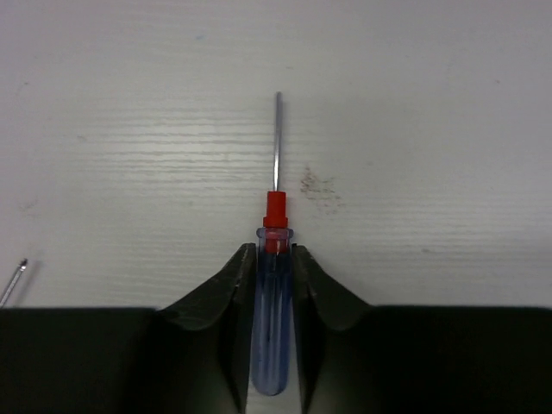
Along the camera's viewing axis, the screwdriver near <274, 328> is 14.3 centimeters out.
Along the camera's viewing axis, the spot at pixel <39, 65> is 16.0 centimeters out.
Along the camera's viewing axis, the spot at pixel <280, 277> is 14.4 centimeters out.
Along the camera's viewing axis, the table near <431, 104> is 15.2 centimeters out.
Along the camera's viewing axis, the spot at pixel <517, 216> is 14.8 centimeters out.
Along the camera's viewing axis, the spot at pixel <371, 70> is 15.4 centimeters out.
